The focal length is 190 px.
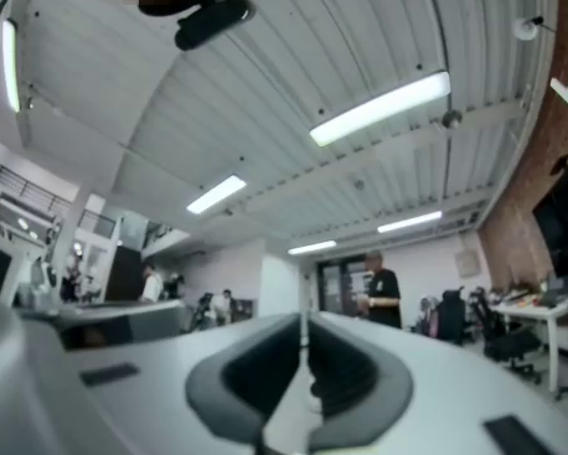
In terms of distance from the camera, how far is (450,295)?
5.298 feet

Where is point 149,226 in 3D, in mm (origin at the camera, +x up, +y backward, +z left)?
(26, -7651, 6165)

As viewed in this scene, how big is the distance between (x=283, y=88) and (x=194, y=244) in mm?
5408

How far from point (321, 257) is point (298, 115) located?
4.278 m

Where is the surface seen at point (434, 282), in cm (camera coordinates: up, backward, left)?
(-133.7, -350.3, -353.7)

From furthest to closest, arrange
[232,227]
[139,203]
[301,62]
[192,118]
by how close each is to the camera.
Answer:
[232,227] → [139,203] → [192,118] → [301,62]

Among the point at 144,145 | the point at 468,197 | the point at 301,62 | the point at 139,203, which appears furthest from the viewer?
the point at 139,203

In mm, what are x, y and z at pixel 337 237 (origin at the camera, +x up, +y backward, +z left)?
(-236, -4209, -1259)

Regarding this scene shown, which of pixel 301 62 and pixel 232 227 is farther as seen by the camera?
pixel 232 227

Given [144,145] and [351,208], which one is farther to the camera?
[351,208]

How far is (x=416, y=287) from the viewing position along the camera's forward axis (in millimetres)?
3784

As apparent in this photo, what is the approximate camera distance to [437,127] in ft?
5.009

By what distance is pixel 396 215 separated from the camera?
137.64 inches

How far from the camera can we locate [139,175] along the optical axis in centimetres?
268.9

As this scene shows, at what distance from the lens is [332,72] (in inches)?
51.88

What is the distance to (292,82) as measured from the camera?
1450 millimetres

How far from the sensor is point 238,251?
5171 millimetres

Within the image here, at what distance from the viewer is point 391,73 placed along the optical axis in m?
1.217

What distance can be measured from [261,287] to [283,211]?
1.893 meters

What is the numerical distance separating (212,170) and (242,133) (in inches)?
33.91

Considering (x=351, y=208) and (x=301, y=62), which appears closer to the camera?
(x=301, y=62)

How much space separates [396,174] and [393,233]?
7.088 ft

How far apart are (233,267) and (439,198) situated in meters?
5.165
